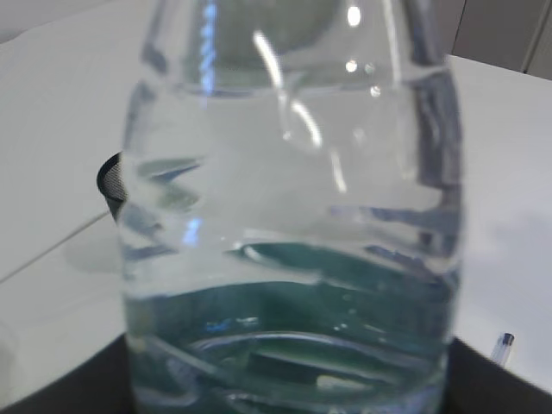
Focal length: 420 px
A string stretched from the surface at <523, 320> to the surface at <523, 176> would measure 20.5 cm.
The distance between the lens and the surface at <531, 226> is 44.9 cm.
The surface at <523, 176> sits 50.7 cm from the camera.
The distance from the surface at <89, 124> to the surface at <3, 191> is 15.3 cm.
The surface at <119, 130> appears at a camera distance of 60.5 cm.
